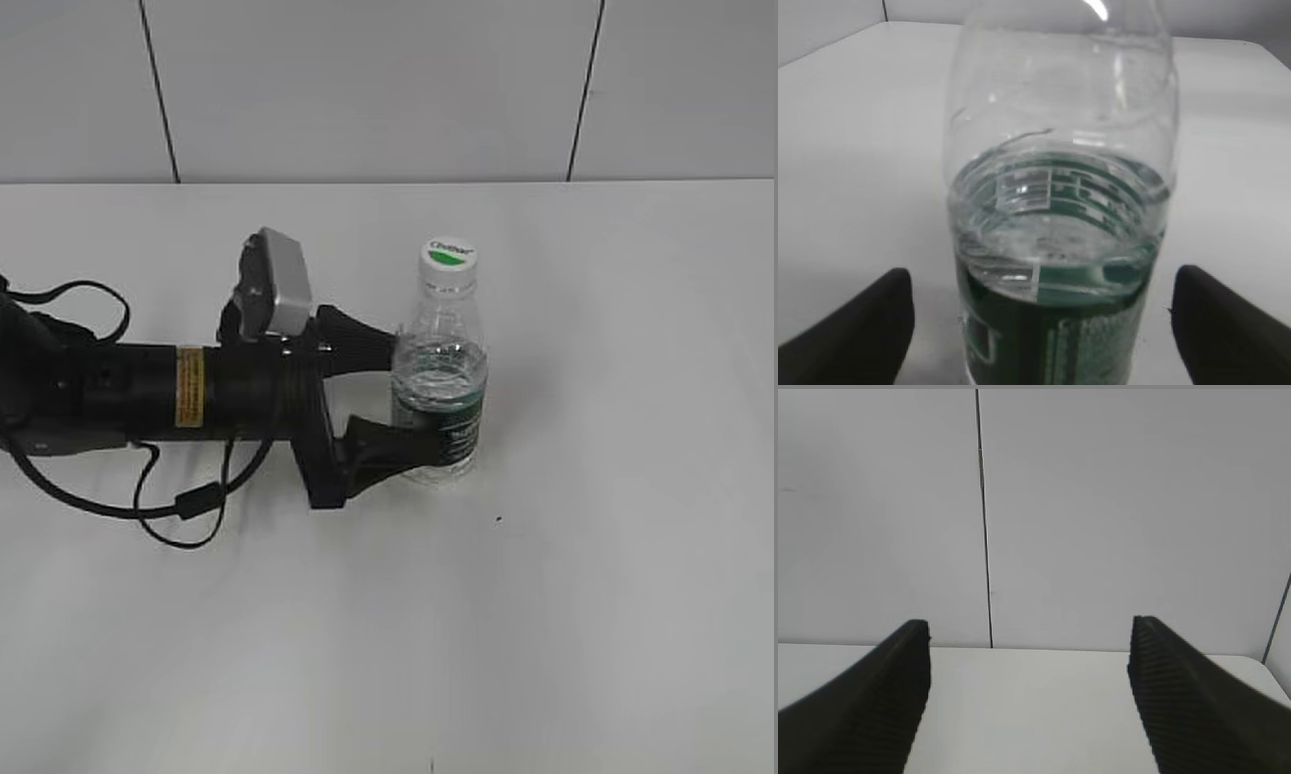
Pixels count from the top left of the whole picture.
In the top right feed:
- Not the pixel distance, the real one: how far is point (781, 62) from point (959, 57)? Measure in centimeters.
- About 19.9 centimeters.
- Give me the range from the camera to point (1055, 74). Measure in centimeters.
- Maybe 43.3 centimeters.
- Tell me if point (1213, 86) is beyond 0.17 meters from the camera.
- yes
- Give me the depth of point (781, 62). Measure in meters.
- Its depth is about 0.453 meters.
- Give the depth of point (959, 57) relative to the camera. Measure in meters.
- Roughly 0.484 meters.
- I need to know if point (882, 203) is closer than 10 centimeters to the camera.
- no
